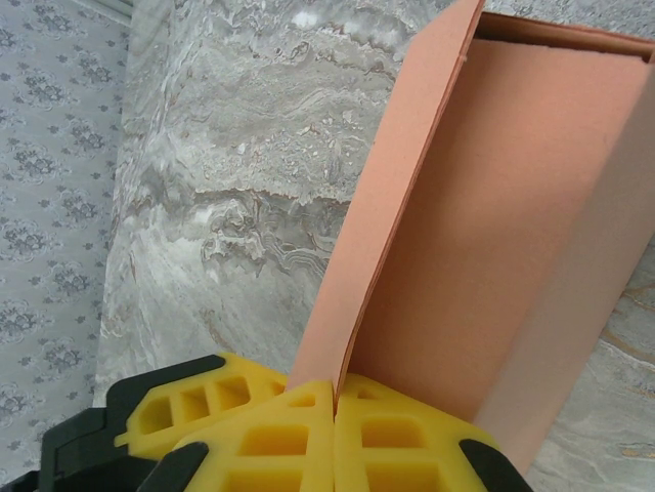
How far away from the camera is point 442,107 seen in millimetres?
66

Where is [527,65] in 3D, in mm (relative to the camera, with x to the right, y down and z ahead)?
(36, -32, 71)

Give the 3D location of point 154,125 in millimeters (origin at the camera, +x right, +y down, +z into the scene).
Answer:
(-225, -156, 512)

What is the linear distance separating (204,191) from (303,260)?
17.0 cm

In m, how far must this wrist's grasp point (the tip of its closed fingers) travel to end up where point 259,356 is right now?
0.219

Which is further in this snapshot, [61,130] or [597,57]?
[61,130]

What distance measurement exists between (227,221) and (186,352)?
13.6 cm

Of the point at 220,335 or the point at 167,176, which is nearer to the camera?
the point at 220,335

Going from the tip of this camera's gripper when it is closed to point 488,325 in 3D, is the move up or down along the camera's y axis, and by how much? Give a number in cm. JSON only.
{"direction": "up", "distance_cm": 2.0}

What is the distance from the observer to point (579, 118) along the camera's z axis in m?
0.069

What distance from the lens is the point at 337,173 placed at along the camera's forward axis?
10.26 inches

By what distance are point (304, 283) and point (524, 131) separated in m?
0.213

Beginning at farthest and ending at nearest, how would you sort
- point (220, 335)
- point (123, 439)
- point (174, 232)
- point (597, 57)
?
point (174, 232)
point (220, 335)
point (123, 439)
point (597, 57)

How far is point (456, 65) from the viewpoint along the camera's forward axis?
6.5 cm

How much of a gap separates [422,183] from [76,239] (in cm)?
69.0

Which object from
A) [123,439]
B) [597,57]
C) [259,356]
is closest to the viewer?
[597,57]

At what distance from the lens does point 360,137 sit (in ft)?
0.819

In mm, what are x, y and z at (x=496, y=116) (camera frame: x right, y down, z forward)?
(31, -24, 73)

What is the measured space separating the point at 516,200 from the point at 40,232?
2.302 ft

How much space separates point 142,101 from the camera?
0.555 meters

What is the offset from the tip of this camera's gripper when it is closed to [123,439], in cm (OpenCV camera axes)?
(-6.5, 2.4, 3.0)

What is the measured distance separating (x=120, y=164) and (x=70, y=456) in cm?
56.6

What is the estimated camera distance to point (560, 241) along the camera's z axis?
7.1cm

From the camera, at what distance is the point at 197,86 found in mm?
430

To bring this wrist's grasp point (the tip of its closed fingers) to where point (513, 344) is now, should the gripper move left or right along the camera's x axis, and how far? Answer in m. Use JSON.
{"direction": "right", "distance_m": 0.034}

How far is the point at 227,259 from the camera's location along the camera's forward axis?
0.348 meters

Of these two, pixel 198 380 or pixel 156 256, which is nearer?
pixel 198 380
